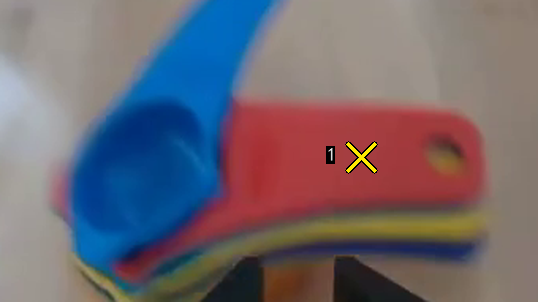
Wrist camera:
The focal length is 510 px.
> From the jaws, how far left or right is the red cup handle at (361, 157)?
Right 2.0 centimeters.
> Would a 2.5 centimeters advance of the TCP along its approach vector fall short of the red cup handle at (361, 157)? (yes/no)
Yes.
